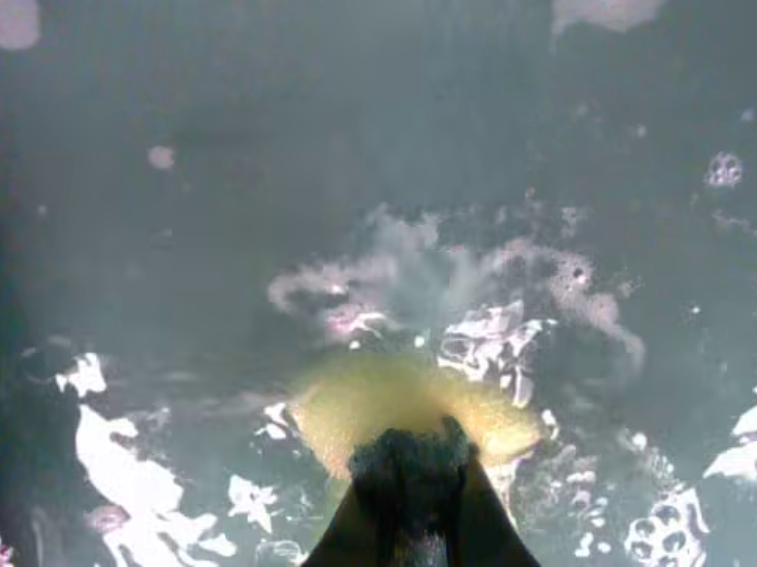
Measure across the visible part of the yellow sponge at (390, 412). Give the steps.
Actual size: about 4.0 cm
Opposite edges: (291, 420), (511, 403)
Size in the image = sqrt((511 - 291)^2 + (420 - 403)^2) = 221 px
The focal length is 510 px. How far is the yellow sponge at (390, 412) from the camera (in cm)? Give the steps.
Distance from the camera = focal length * actual size / size in the image = 510 * 4.0 / 221 = 9.2 cm
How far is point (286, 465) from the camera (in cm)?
9.5
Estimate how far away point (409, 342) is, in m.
0.089
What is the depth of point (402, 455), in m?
0.094
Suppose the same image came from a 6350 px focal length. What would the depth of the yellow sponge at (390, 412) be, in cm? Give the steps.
Distance from the camera = focal length * actual size / size in the image = 6350 * 4.0 / 221 = 114.9 cm
